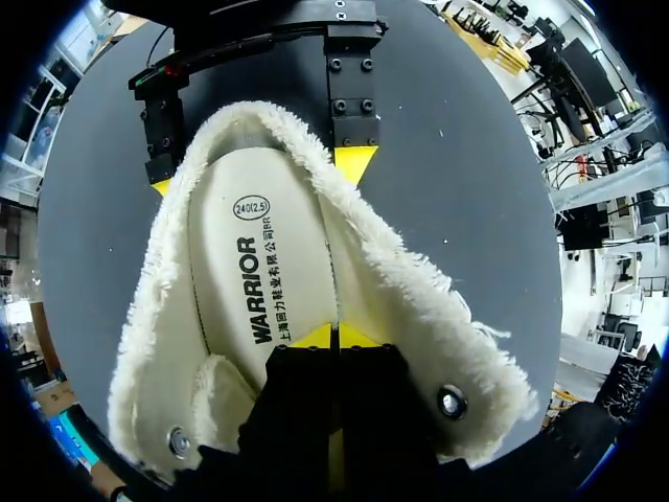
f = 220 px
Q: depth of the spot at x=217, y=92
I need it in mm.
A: roughly 118 mm
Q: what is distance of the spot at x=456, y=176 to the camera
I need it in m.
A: roughly 0.134 m
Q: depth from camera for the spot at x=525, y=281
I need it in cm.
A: roughly 13.8 cm
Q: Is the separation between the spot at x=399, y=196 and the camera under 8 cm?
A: nope
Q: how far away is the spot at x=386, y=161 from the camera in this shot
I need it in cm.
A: roughly 12.8 cm
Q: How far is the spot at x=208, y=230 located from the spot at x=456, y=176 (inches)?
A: roughly 6.2 in
